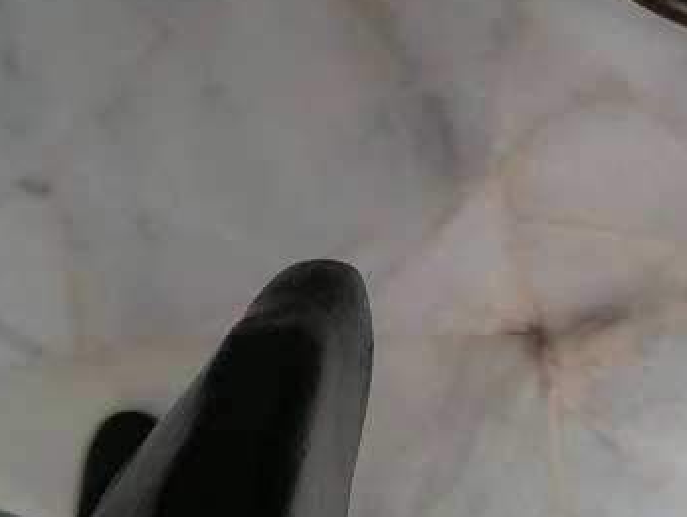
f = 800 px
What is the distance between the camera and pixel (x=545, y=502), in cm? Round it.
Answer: 62cm
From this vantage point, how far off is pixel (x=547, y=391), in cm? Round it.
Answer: 65cm
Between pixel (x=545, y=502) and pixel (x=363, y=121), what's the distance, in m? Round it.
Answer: 0.36m
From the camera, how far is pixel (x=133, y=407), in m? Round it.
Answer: 0.70m
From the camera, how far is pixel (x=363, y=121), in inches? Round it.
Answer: 29in
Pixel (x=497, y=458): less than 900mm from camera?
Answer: Yes
